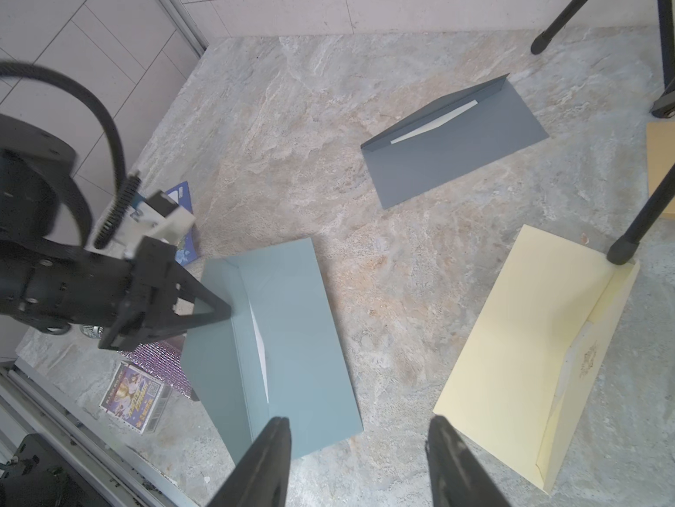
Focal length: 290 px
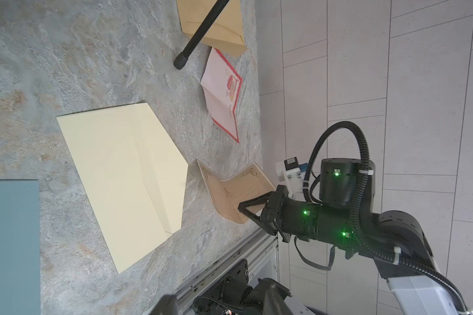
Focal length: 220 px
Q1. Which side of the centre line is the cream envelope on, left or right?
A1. left

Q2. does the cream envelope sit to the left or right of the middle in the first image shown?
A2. right

